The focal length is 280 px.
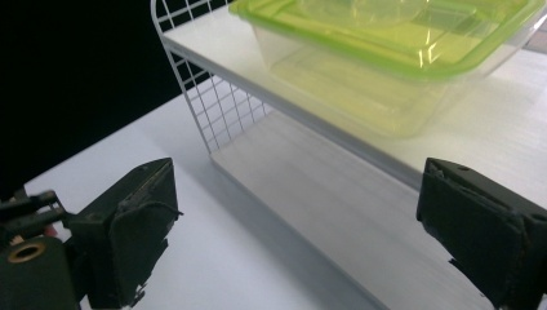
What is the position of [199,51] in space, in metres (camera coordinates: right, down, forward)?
(-0.068, -0.096, 0.260)

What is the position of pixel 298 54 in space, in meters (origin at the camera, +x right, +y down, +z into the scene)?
(0.017, -0.066, 0.185)

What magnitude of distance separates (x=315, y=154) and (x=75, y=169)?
397 mm

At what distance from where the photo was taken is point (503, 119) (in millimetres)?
157

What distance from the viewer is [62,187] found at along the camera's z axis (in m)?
0.442

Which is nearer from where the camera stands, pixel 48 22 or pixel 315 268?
pixel 315 268

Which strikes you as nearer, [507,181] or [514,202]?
[514,202]

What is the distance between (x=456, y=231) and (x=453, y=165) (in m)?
0.020

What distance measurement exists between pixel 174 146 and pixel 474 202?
45.7 centimetres

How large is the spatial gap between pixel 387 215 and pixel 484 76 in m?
0.188

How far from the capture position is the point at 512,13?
140 mm

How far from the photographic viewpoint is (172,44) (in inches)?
11.47

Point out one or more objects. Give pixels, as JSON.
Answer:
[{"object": "wire shelf", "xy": [219, 97]}]

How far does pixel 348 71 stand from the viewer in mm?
166

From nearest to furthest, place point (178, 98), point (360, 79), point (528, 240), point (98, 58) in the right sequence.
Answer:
point (528, 240) < point (360, 79) < point (178, 98) < point (98, 58)

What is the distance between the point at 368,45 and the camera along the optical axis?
0.437 feet

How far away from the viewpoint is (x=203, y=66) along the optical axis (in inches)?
10.46

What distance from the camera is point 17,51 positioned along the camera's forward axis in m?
0.692
